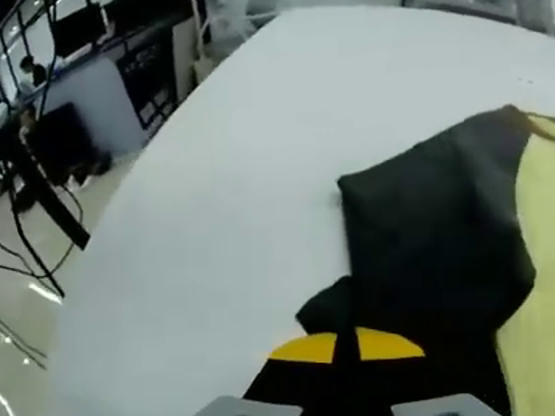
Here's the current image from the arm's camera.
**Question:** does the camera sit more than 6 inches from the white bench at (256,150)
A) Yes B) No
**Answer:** A

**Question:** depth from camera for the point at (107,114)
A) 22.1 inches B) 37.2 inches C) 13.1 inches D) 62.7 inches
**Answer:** D

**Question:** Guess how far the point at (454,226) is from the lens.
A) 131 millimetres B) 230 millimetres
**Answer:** A

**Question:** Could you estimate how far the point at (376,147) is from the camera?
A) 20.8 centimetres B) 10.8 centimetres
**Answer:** A

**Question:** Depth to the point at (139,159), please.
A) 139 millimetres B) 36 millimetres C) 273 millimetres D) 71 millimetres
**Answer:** C

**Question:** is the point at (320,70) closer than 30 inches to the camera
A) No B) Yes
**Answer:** B

